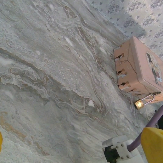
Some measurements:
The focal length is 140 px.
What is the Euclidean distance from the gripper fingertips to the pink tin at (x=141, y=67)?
My estimate: 40 cm.

